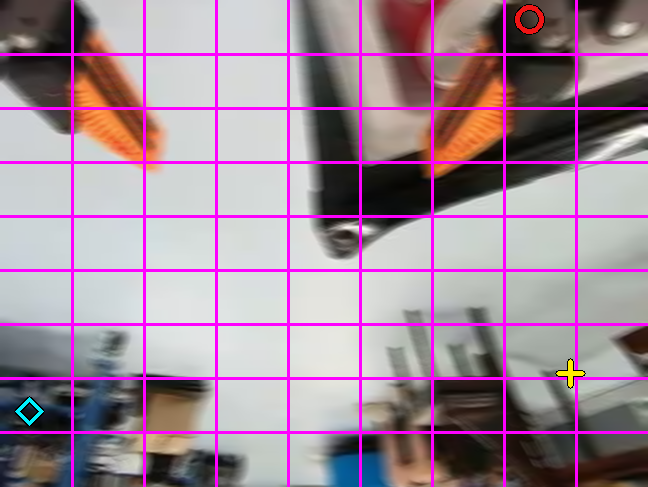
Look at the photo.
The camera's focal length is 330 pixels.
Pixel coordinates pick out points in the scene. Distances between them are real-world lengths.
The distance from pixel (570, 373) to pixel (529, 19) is 3.32 m.
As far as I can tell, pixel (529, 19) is 0.10 m from the camera.
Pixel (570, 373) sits 2.70 m from the camera.
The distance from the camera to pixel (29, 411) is 1.51 m.
